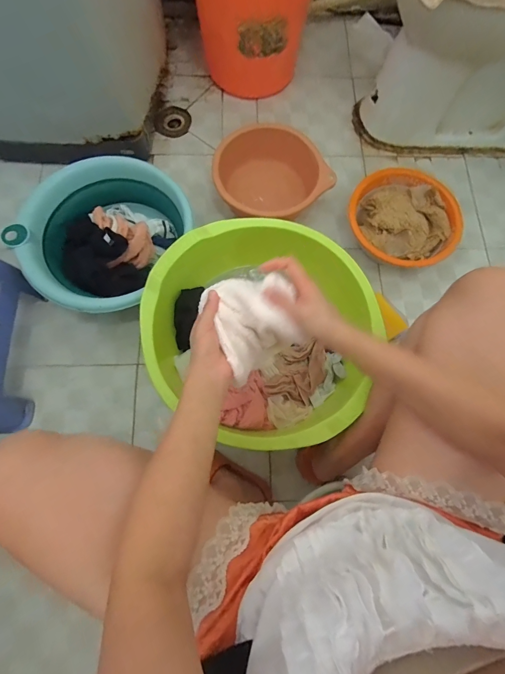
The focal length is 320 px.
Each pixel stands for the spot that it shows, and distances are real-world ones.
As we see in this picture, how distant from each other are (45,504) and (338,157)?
101.7 cm

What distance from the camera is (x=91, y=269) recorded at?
71.8 cm

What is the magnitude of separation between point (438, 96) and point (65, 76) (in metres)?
0.861

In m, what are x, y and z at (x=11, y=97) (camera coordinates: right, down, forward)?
(-0.538, -0.534, 0.721)

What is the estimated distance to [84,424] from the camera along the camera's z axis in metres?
0.708

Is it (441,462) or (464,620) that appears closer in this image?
(464,620)

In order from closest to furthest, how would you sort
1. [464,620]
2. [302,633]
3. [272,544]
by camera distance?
[464,620] < [302,633] < [272,544]

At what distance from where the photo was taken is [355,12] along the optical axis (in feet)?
3.325

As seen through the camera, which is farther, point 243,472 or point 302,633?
point 243,472

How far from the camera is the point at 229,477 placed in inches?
24.52

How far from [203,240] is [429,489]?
1.805 ft

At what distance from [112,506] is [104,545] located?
3.7 centimetres

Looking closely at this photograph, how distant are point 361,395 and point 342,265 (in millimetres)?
255

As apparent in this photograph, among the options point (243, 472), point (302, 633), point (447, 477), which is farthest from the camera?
point (243, 472)

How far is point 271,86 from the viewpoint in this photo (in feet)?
3.000

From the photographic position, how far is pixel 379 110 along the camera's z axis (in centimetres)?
88.9

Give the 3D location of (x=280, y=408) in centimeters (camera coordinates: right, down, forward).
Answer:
(5.3, 13.8, 62.2)

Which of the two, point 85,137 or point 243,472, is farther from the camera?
point 85,137

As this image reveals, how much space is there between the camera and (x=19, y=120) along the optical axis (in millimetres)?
765

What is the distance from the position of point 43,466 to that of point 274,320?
1.023 feet

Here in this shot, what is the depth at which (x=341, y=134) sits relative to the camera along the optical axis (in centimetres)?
94.5

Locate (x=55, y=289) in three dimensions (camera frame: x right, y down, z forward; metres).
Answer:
(-0.395, -0.095, 0.647)

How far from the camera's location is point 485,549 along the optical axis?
25.8cm
